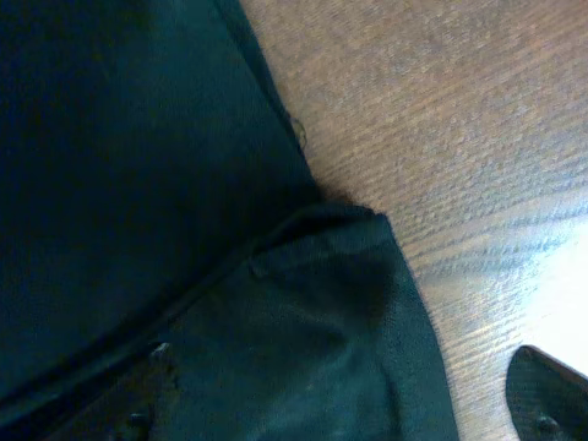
From the wrist cam's viewpoint, getting the tool on the black garment seen at 132,178 means going up.
To be level with the black garment seen at 132,178, the gripper must still advance 8 cm.
The lateral move that lines the hand up with the black garment seen at 132,178 is 9 cm to the left.
